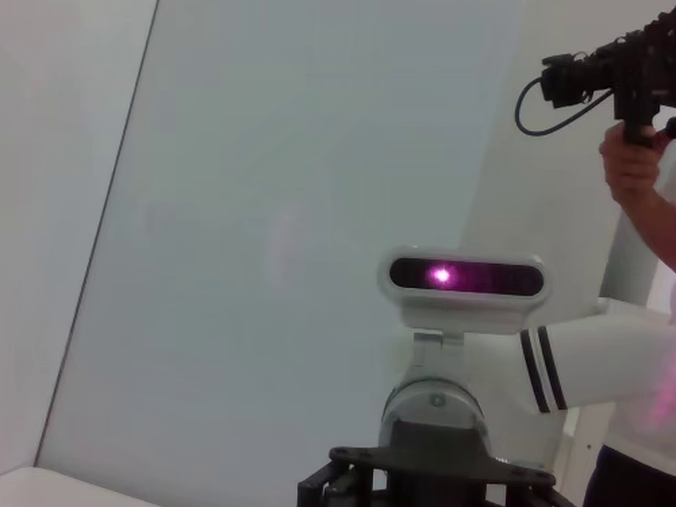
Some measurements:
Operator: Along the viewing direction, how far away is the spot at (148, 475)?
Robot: About 35.2 inches.
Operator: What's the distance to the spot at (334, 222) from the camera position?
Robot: About 35.5 inches.
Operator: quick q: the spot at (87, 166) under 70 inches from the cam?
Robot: Yep.
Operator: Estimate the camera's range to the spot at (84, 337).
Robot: About 35.7 inches.
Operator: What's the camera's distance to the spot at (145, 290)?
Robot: About 35.7 inches.
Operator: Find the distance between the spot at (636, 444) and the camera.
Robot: About 38.7 inches.
